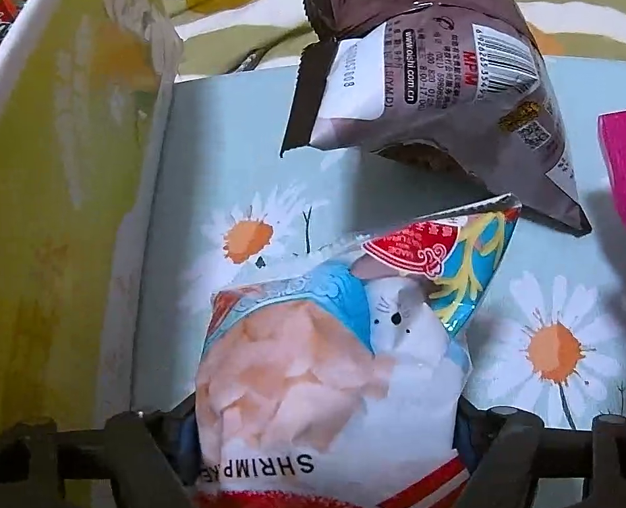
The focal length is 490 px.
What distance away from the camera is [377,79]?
0.430ft

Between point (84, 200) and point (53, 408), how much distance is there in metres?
0.067

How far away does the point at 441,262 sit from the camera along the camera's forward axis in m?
0.107

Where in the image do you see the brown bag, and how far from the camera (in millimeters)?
(438, 64), 129 millimeters

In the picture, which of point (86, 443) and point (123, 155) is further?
point (123, 155)

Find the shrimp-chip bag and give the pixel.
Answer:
(333,360)

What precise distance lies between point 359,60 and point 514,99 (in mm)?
49

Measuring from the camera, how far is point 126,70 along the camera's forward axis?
7.12 inches

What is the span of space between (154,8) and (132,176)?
0.305 ft

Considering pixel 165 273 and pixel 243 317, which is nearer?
pixel 243 317

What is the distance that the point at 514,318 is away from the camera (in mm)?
168

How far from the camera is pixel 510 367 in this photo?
16.1cm

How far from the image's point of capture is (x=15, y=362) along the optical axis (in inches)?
4.17

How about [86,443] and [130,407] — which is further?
[130,407]

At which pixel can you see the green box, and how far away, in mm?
[24, 216], 114 mm

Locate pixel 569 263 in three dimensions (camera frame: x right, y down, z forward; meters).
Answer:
(0.100, 0.003, 0.173)

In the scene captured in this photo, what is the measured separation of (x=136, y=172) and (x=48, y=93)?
69 millimetres

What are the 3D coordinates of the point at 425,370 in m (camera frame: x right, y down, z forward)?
(0.024, 0.024, 0.099)

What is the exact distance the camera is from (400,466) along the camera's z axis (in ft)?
0.300

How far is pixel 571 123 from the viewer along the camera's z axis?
20.0 cm
